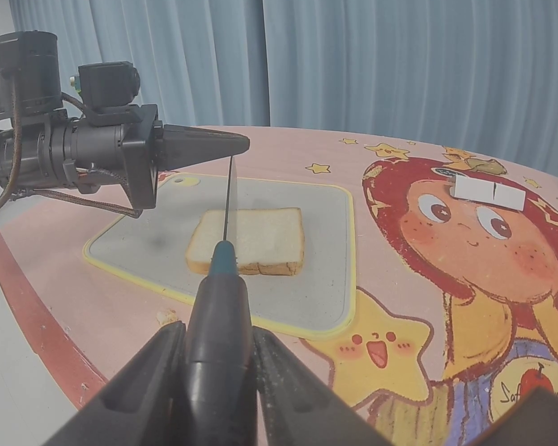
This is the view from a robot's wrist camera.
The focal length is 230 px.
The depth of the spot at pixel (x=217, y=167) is 348 mm.
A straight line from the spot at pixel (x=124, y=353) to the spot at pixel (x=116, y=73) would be 184 mm long.
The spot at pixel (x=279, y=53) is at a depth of 822 mm.
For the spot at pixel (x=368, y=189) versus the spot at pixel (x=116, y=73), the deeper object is the spot at pixel (x=368, y=189).
